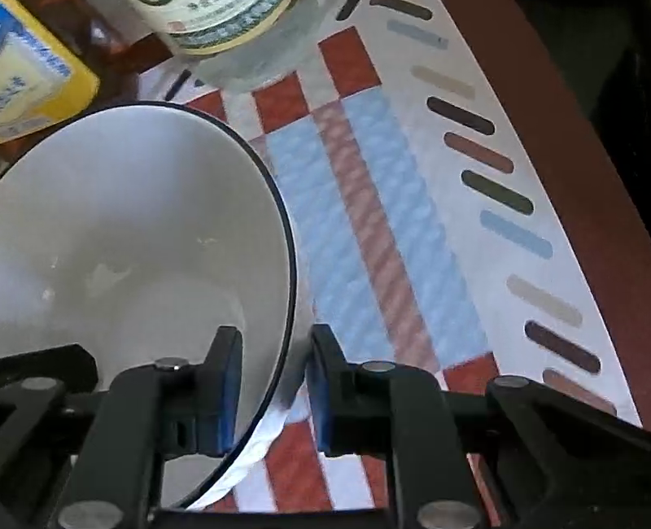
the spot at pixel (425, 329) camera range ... 7.9in
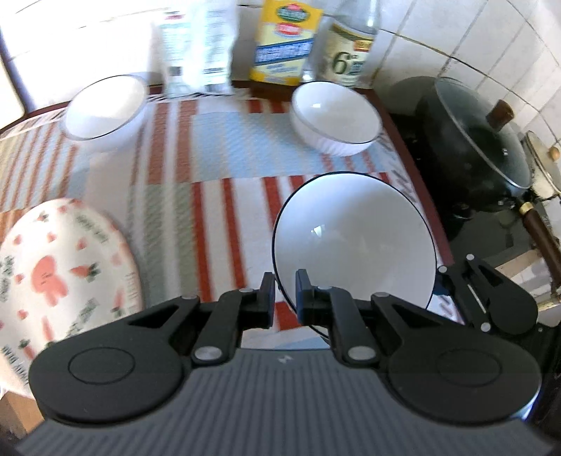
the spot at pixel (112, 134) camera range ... 8.9in
